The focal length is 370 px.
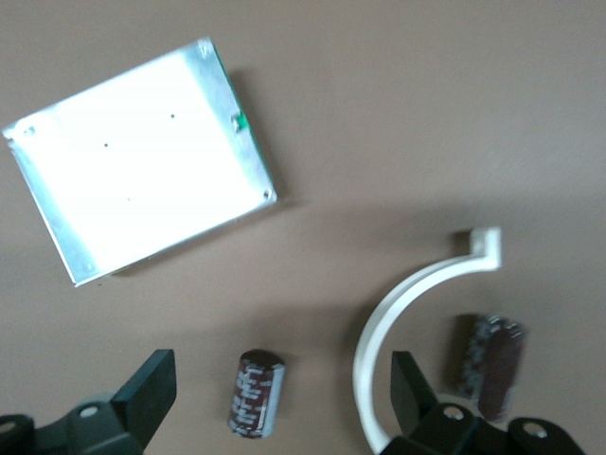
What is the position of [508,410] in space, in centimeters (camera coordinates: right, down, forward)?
(14.4, 12.7, 25.8)

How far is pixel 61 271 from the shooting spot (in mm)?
251

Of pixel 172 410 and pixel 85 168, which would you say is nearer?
pixel 85 168

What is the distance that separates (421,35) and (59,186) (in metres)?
0.245

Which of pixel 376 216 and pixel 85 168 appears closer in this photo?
pixel 85 168

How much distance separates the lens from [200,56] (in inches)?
8.05

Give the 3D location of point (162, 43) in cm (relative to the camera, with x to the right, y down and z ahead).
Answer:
(-9.6, -12.6, 24.3)

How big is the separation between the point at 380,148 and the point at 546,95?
0.118 meters

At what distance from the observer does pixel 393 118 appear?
0.806ft

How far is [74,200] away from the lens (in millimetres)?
210

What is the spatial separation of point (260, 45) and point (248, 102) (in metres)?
0.038

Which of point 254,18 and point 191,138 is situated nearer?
point 191,138

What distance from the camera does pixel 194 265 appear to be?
0.251 meters

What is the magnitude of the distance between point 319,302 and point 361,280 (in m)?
0.033

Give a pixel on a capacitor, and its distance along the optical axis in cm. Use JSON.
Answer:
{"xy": [256, 394], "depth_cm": 22.8}

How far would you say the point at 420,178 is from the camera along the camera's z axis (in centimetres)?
24.8

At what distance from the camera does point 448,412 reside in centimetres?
10.4

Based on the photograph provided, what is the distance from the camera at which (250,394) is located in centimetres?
22.8
